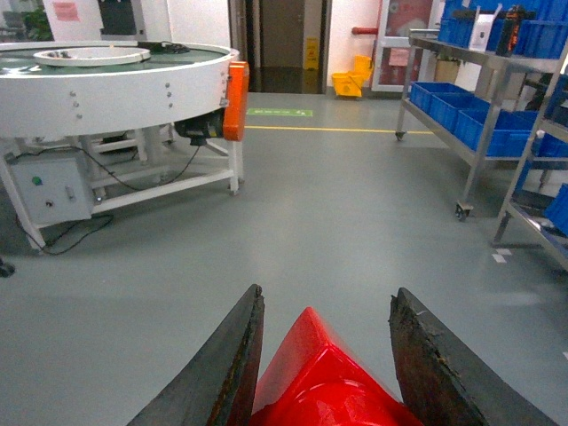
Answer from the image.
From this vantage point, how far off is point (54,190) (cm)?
It's about 165 cm away.
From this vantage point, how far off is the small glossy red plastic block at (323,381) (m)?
Close to 0.08 m.
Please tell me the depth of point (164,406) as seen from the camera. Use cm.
It's 6 cm away.
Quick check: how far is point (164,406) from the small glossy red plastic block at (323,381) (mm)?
Roughly 35 mm.
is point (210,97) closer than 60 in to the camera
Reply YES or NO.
NO
